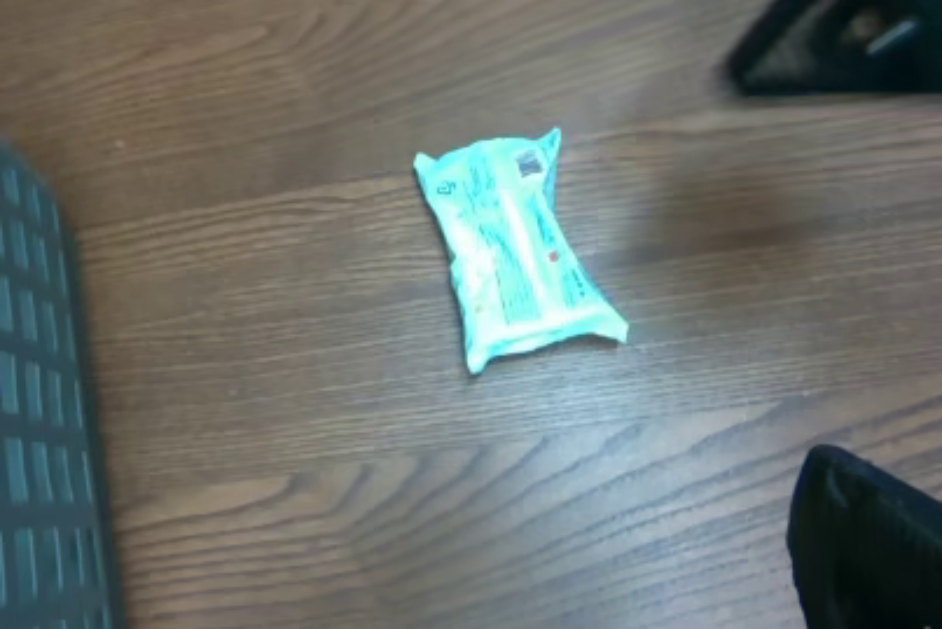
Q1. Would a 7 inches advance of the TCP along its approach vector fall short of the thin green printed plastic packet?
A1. Yes

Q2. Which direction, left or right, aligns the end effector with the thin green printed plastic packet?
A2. Right

